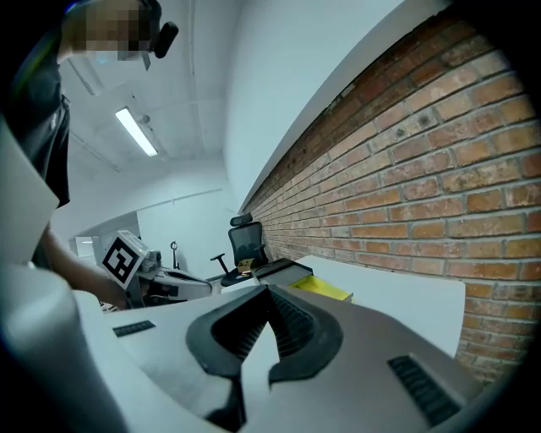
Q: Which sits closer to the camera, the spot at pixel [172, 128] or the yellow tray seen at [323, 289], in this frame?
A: The yellow tray seen at [323, 289], I think.
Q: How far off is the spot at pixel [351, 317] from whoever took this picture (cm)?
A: Somewhere near 5.4cm.
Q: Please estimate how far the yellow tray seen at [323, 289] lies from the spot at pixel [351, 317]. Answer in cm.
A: It comes to 41.9cm.
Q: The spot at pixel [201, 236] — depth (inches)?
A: I'd say 104.7in.
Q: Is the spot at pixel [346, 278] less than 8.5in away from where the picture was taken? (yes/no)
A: no
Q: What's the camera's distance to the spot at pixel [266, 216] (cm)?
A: That's 147.9cm.
